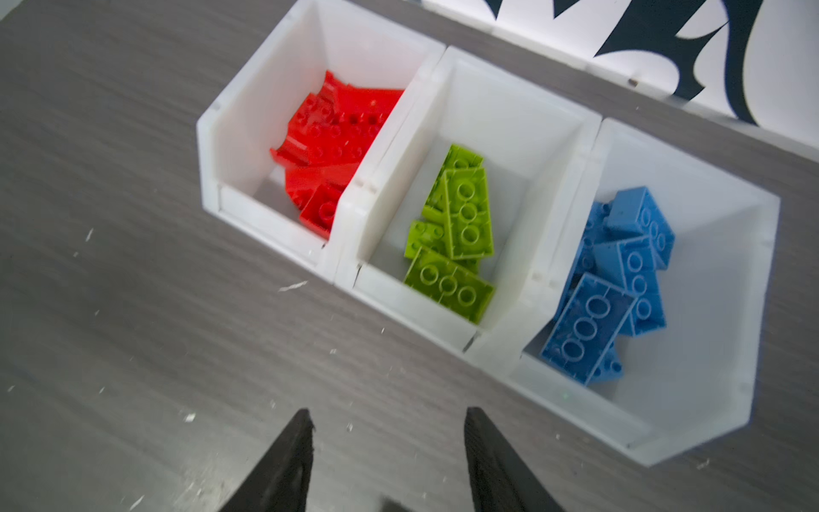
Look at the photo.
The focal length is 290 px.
1. Select right or left: which side of the gripper is the lime green lego at pixel column 467, row 226 on in the image?
A: right B: left
A
2. Would advancing the gripper 330 mm along its pointing direction carry the fingertips beyond the point level with the lime green lego at pixel column 467, row 226?
A: Yes B: No
A
3. To end up at the green brick at pixel column 425, row 231, should the small blue brick at pixel column 635, row 216 be nudged left or right?
A: left B: right
A
4. Would the fingertips end up beyond the small blue brick at pixel column 635, row 216 if the gripper moved forward exactly 60 mm?
A: No B: Yes
A
